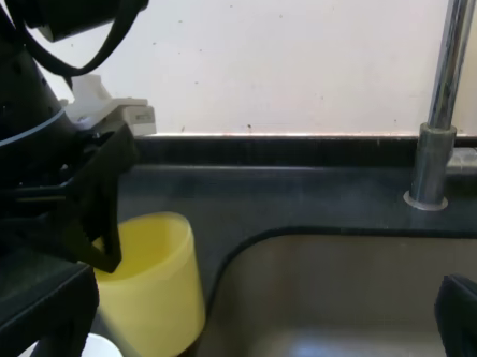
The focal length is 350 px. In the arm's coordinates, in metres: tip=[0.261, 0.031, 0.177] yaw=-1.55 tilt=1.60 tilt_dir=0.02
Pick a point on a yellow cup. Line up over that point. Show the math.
Yellow cup: pixel (152, 280)
Going straight down, the gripper lands: below the image
Error right in the image ≈ -0.079 m
Error up in the image ≈ 0.080 m
Image right, in the arm's axes = (cos(yaw), sin(yaw)) = (cos(-1.55), sin(-1.55)) = (0.021, -1.000)
Image up, in the arm's axes = (-sin(yaw), cos(yaw)) = (1.000, 0.021)
Move = error right × image right + error up × image up = -0.079 × (0.021, -1.000) + 0.080 × (1.000, 0.021) = (0.078, 0.081) m
Target = tip + move = (0.261, 0.031) + (0.078, 0.081) = (0.339, 0.112) m
Length of the move = √(0.078² + 0.081²) = 0.112 m
Lined up to begin with (within 0.02 m)? 0.112 ≥ 0.02, so no
